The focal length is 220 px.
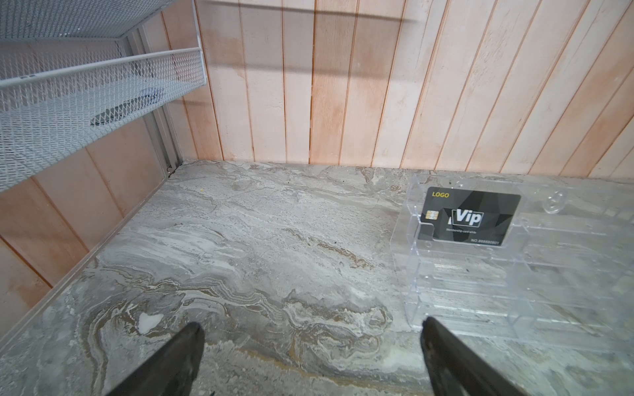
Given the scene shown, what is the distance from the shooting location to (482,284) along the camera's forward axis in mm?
248

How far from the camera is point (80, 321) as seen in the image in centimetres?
20.2

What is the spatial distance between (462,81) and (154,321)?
563mm

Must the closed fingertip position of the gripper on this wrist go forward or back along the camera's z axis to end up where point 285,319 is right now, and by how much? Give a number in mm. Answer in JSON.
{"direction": "forward", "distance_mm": 117}

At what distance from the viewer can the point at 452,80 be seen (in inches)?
15.94

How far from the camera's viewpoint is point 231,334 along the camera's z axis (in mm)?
199

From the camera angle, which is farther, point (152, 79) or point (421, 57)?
point (421, 57)

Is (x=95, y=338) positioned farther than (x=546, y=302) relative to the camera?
No

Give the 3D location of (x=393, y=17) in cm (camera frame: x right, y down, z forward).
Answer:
(13.4, -28.3, 35.9)

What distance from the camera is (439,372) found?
0.263ft

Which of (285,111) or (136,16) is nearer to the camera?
(136,16)

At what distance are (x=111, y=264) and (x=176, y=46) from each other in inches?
13.43

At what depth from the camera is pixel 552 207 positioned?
0.37 metres

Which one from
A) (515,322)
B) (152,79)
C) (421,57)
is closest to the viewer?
(515,322)

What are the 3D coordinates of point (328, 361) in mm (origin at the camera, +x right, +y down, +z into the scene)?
(15, 123, 186)

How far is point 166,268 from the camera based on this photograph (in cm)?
24.9

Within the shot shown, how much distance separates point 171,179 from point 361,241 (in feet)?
1.10

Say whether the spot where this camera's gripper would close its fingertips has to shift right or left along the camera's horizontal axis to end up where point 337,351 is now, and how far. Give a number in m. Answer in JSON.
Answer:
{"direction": "right", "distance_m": 0.024}

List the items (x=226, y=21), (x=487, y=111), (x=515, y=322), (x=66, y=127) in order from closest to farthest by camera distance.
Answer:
(x=66, y=127)
(x=515, y=322)
(x=226, y=21)
(x=487, y=111)

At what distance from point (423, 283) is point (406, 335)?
0.06 metres

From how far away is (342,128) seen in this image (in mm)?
452

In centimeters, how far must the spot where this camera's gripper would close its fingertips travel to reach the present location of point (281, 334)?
12.5

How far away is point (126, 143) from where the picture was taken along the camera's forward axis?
14.73 inches

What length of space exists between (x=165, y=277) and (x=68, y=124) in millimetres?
157

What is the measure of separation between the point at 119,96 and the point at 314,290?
0.945 ft

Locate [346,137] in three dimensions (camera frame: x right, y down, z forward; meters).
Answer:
(0.075, -0.129, 0.461)

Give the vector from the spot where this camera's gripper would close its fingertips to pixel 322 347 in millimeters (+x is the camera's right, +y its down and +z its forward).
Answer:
(12, 66, 100)
